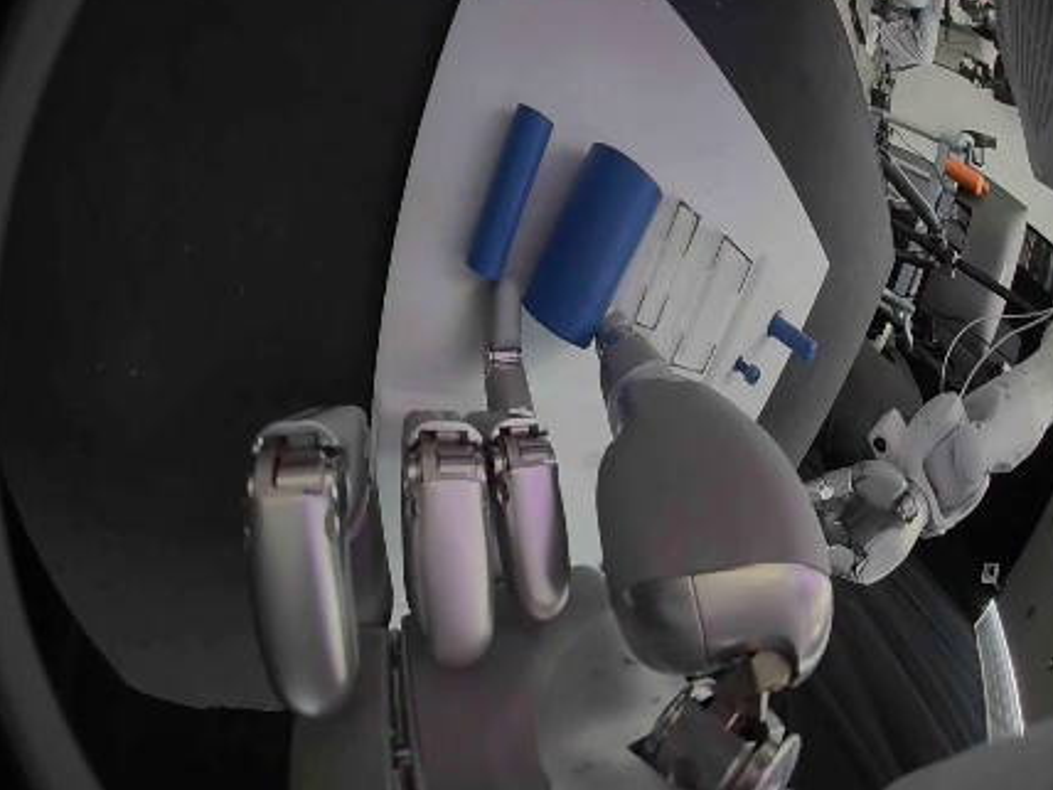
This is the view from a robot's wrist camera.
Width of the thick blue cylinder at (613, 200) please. 3.0 cm
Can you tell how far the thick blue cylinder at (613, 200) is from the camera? 11.0 cm
